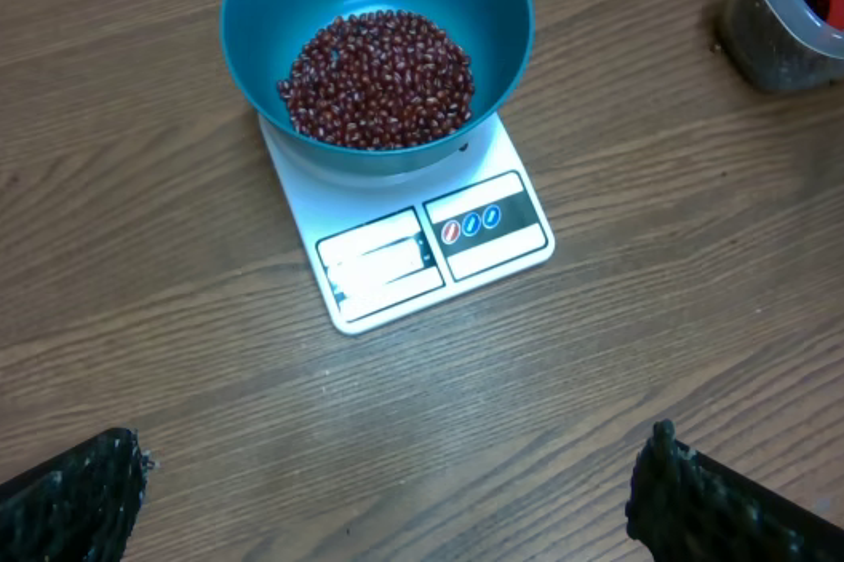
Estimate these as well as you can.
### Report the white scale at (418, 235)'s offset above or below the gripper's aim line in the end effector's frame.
Down by 50 mm.

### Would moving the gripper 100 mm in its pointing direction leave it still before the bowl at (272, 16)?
Yes.

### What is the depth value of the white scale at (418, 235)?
330 mm.

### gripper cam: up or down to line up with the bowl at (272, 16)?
Up.

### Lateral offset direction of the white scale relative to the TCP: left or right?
Right.

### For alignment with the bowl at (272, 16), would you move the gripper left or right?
Left.

